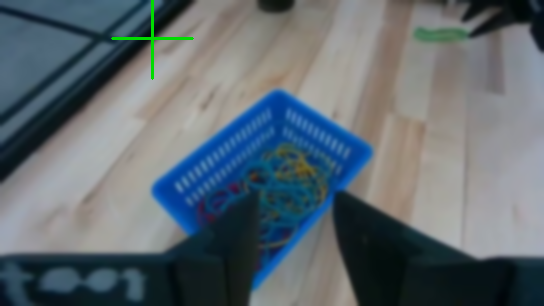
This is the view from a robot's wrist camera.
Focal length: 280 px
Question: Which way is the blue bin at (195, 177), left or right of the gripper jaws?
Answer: left

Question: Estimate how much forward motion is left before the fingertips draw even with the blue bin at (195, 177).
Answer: around 127 mm

